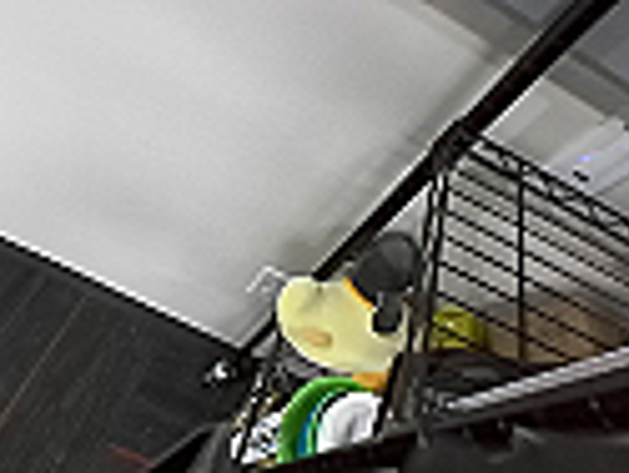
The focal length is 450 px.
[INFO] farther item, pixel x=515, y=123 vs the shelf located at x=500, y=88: pixel x=515, y=123
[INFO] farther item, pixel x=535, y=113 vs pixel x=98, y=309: pixel x=98, y=309
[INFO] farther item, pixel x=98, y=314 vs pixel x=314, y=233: pixel x=98, y=314
